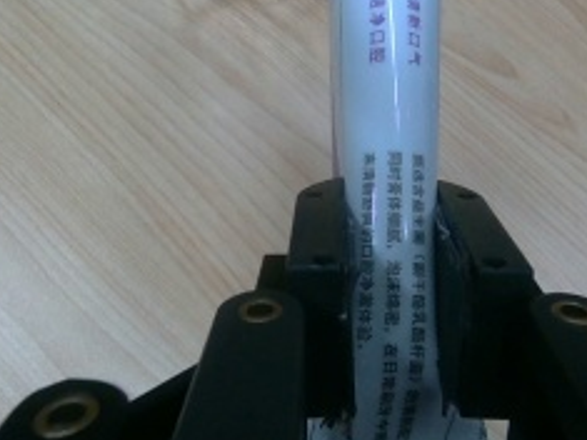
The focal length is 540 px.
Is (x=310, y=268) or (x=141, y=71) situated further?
(x=141, y=71)

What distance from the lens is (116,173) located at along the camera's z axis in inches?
9.28

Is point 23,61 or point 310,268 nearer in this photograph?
point 310,268

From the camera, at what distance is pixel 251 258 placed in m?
0.23

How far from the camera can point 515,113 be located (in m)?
0.25

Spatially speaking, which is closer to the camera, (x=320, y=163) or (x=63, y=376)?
(x=63, y=376)

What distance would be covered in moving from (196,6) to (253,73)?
4.4 centimetres

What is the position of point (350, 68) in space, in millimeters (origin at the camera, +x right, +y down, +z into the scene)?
(10, -27, 96)

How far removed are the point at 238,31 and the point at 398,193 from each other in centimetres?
18.7

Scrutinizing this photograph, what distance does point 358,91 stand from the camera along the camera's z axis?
0.10 meters

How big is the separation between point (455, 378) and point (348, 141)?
0.04m

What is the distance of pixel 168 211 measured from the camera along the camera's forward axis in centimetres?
23.3

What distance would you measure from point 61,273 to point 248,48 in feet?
0.42

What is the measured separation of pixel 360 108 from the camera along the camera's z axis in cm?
9.5

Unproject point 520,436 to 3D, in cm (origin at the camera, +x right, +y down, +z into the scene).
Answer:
(3.2, 3.1, 7.5)

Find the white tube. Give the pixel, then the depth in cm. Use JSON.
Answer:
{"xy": [390, 91], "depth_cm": 9.3}

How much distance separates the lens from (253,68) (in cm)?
25.0

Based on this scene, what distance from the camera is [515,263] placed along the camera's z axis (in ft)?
0.25
